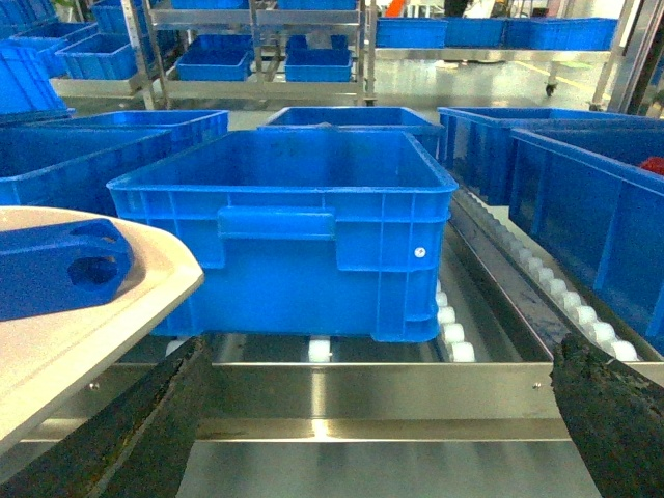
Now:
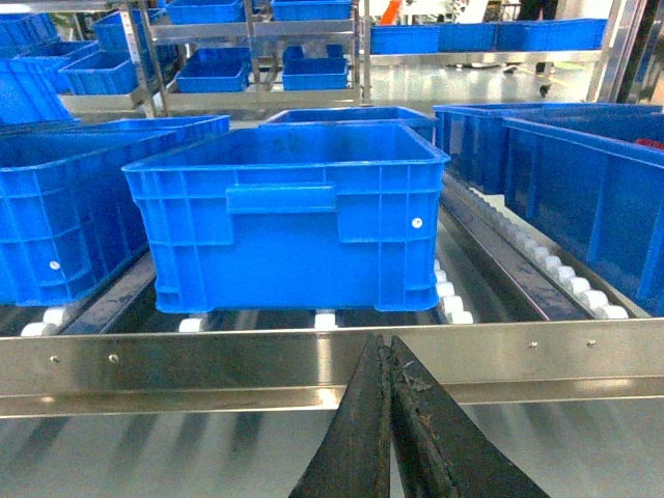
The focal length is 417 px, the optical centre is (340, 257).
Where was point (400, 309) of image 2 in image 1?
[399, 340]
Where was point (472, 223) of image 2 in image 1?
[475, 240]
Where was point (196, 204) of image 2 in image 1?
[186, 225]
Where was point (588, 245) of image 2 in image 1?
[597, 271]
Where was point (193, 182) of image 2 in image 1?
[182, 201]
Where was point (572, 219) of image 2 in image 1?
[579, 241]
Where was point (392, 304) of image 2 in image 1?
[391, 334]
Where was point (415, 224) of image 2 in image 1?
[418, 254]
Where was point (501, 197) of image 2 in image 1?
[505, 209]
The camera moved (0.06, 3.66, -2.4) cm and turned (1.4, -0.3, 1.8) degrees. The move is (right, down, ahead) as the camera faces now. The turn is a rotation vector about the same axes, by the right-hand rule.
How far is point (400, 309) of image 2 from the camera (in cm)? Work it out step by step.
In image 1: (399, 340)
Lens distortion: small
Without the rotation = (399, 340) rotated by (-1.4, 0.3, -1.8) degrees = (404, 349)
Shift in y = 349 − 309 = 40 px
Pixels from centre = 349 − 257 = 92 px
Depth = (focal length × move down − pixels from centre × move ahead) ÷ shift = (417 × 3.66 − 92 × (-2.4)) ÷ 40 = (1526.22 − (-220.8)) ÷ 40 = 1747.02 ÷ 40 = 43.7 cm
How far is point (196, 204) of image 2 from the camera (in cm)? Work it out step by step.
In image 1: (186, 225)
Lens distortion: small
Without the rotation = (186, 225) rotated by (-1.4, 0.3, -1.8) degrees = (188, 240)
Shift in y = 240 − 204 = 36 px
Pixels from centre = 240 − 257 = -17 px
Depth = (focal length × move down − pixels from centre × move ahead) ÷ shift = (417 × 3.66 − (-17) × (-2.4)) ÷ 36 = (1526.22 − 40.8) ÷ 36 = 1485.42 ÷ 36 = 41.3 cm
